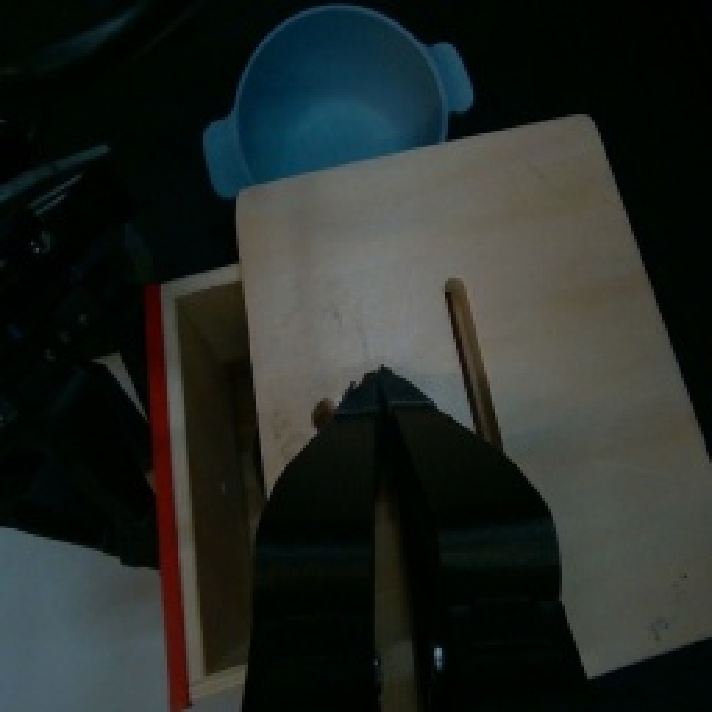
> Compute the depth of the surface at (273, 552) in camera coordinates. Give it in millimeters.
71 mm from the camera.
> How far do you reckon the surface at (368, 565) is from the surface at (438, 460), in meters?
Roughly 0.028 m in a straight line.
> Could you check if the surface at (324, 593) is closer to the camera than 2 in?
Nope.
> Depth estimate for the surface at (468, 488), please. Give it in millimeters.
About 81 mm from the camera.
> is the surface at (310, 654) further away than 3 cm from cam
Yep.
